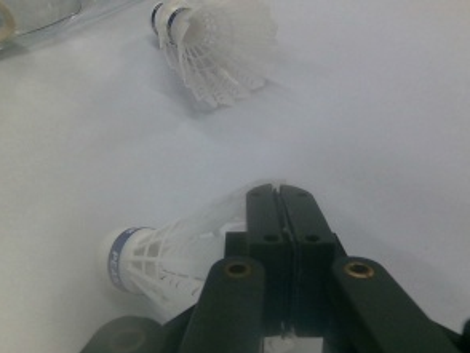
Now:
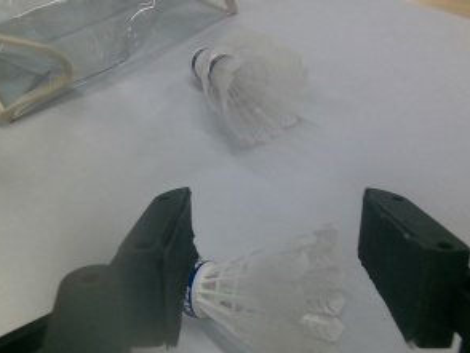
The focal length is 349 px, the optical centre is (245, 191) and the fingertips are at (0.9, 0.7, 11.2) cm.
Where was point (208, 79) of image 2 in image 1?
[168, 35]
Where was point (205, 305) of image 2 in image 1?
[134, 275]
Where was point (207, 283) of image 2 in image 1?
[137, 249]
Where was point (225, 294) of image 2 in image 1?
[151, 261]
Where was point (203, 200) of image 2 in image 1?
[152, 168]
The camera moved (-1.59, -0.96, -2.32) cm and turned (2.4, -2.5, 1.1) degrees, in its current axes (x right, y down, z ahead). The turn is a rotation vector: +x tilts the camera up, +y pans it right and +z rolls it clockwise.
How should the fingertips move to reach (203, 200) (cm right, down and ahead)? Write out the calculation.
In image 1: (152, 168)
Lens distortion: small
Without the rotation = (152, 168) rotated by (-2.4, 2.5, -1.1) degrees = (168, 184)
Parallax in x = 168 - 203 = -35 px
Pixels from centre = 168 - 245 = -77 px
Depth = (focal length * move right - pixels from centre * move ahead) / parallax = (349 * (-1.59) - (-77) * (-2.32)) / (-35) = (-554.91 - 178.64) / (-35) = -733.55 / (-35) = 21.0 cm
Right of the camera = (x - centre x) * depth / focal length = (203 - 245) * 21.0 / 349 = -2.5 cm
Down from the camera = (y - centre y) * depth / focal length = (200 - 191) * 21.0 / 349 = 0.5 cm
From the fingertips = (right, down, depth) - fingertips = (-2.5, 0.5, 21.0) - (0.9, 0.7, 11.2) = (-3.4, -0.2, 9.8) cm
Between the fingers? no
